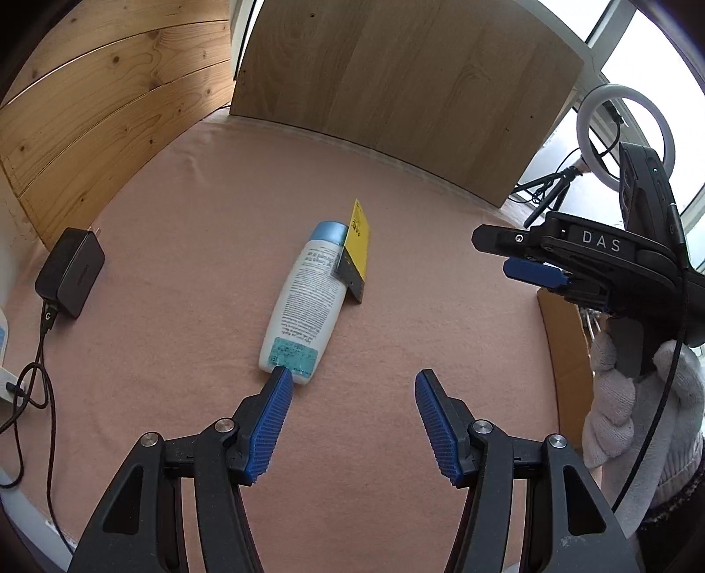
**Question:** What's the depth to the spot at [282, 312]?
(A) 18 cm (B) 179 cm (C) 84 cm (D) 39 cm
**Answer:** A

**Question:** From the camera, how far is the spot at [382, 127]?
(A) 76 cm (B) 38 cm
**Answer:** B

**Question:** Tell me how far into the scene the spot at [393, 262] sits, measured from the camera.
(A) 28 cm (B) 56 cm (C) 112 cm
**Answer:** A

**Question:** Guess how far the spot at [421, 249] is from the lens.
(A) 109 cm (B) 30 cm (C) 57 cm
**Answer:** B

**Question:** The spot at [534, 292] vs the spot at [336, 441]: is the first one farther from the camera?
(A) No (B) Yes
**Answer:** B

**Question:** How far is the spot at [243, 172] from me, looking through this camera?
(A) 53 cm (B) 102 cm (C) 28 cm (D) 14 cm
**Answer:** C

